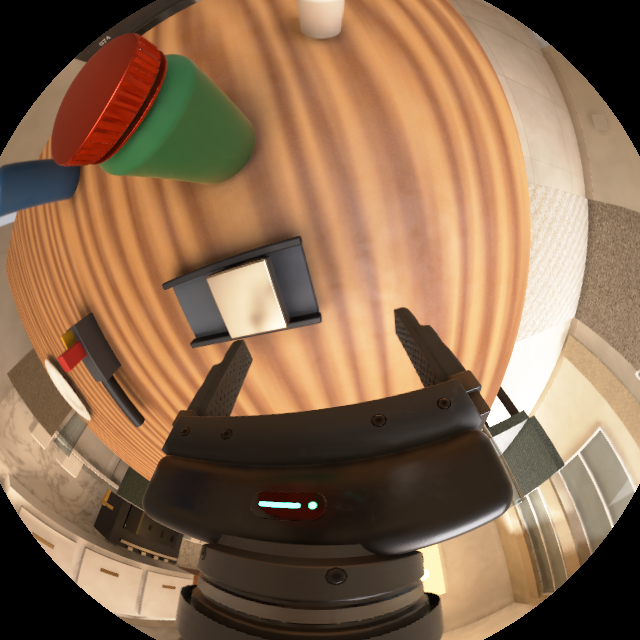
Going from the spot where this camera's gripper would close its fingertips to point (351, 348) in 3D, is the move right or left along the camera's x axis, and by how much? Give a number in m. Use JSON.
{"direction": "right", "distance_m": 0.034}

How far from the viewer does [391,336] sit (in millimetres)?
219

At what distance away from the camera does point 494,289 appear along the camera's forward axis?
0.625ft

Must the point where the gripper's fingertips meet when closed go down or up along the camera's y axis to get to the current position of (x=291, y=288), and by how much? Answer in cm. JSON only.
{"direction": "up", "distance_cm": 3.9}

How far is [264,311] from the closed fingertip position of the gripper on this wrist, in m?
0.050

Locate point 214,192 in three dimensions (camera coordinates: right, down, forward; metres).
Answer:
(-0.093, -0.113, 0.153)

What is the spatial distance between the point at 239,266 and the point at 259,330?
0.184ft

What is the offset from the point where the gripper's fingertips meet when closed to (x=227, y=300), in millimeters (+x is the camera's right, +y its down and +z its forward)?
(-74, -28, 11)

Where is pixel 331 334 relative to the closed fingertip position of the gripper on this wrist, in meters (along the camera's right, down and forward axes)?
(0.013, 0.003, 0.064)

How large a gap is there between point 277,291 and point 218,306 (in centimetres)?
5.3

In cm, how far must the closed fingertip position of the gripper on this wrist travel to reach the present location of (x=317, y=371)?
9.9

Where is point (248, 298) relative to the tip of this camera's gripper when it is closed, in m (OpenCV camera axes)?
(-0.055, -0.029, 0.010)

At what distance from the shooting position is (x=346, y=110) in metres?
0.120

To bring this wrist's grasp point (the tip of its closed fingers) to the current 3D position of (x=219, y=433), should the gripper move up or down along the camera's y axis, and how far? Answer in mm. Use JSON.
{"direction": "down", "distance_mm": 28}

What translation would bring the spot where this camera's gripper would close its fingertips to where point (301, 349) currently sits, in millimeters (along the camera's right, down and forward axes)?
(-18, 19, 73)

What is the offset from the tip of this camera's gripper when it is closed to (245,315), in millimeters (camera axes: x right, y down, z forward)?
(-60, -16, 17)

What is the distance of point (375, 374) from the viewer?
0.244 metres

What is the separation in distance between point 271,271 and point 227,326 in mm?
63

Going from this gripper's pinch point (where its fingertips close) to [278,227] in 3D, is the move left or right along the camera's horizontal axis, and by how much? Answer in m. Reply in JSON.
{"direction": "left", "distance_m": 0.034}

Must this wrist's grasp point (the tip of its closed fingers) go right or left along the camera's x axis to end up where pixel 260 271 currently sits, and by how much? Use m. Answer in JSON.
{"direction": "left", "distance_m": 0.043}
